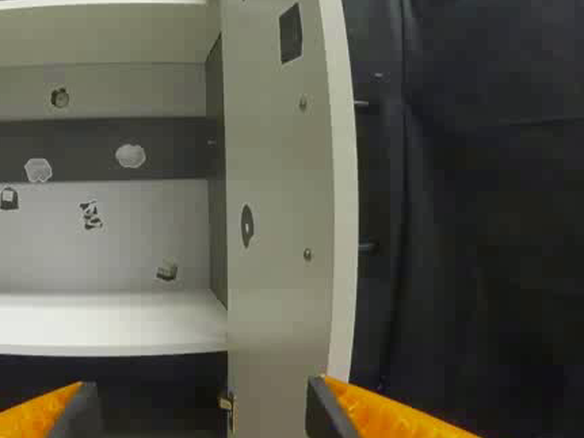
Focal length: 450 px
### Can you tell if pixel (466, 244) is closer to the camera than pixel (179, 433)? Return JSON.
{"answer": false}

### Pixel (197, 12) — depth? I need it in cm. Return JSON.
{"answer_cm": 49.1}

### Estimate how far pixel (481, 379) lies from pixel (342, 408) in the physical scene. I need it in cm. Return JSON.
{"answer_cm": 95.3}

### Less than 60 cm from the camera: is that where pixel (481, 379) is? Return JSON.
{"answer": false}

### how about pixel (342, 408), is it farther than 5 cm from the camera
Return JSON.
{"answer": true}

### Please report the distance between the lens and pixel (436, 397). I need it in cm. Return JSON.
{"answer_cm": 99.3}

### Give the depth of pixel (111, 190) relative to the camera. I need it in cm. Return JSON.
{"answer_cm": 65.5}

